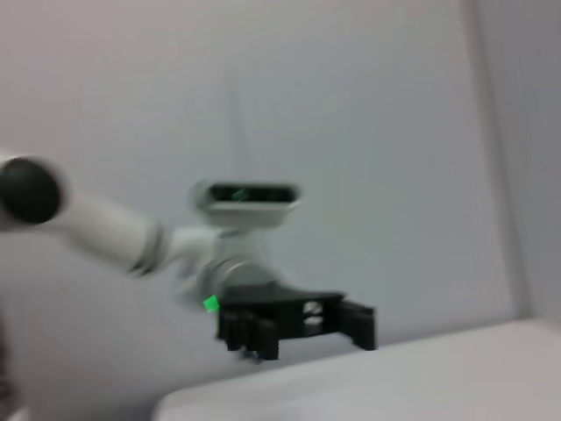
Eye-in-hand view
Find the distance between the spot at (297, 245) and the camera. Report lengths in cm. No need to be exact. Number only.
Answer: 90
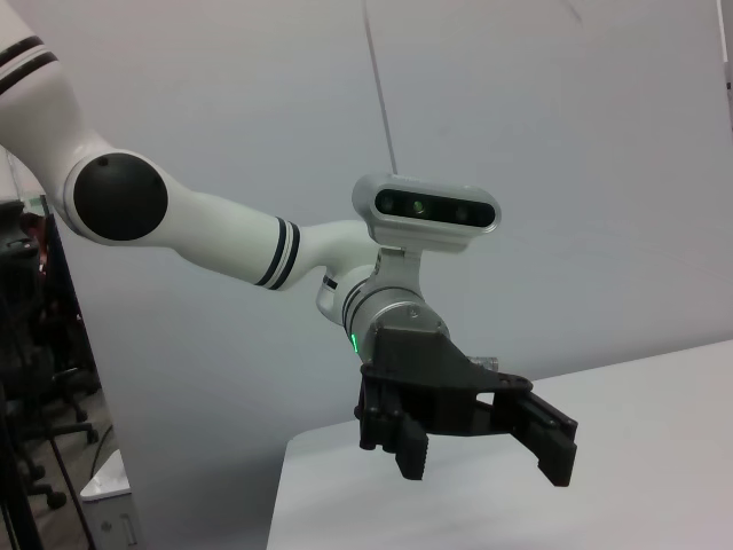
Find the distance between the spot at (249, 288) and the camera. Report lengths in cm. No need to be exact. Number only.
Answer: 89
